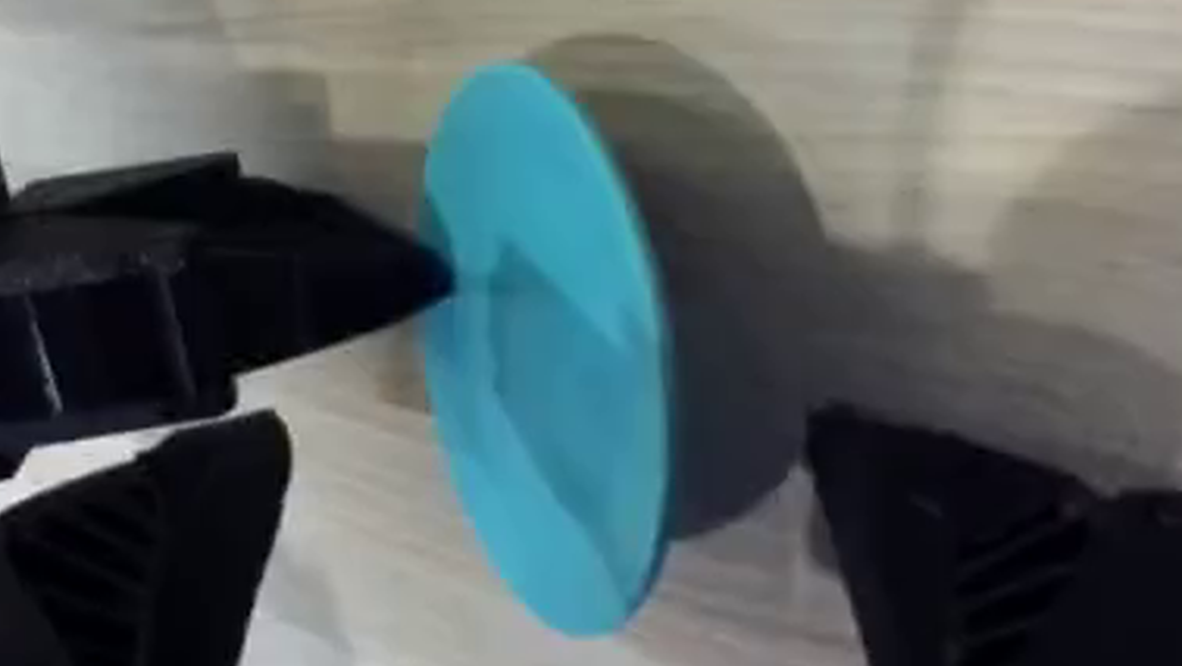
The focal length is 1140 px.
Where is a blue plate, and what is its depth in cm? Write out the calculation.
Pixel: (548, 333)
Edges: (529, 65), (563, 630)
Size in pixels = √((563 − 529)² + (630 − 65)²) = 566 px
Physical size ≈ 11.1 cm
Depth = focal length × physical size / size in pixels = 1140 × 11.1 / 566 = 22.4 cm
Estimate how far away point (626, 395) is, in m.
0.199
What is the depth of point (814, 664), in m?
0.247
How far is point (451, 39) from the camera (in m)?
0.255
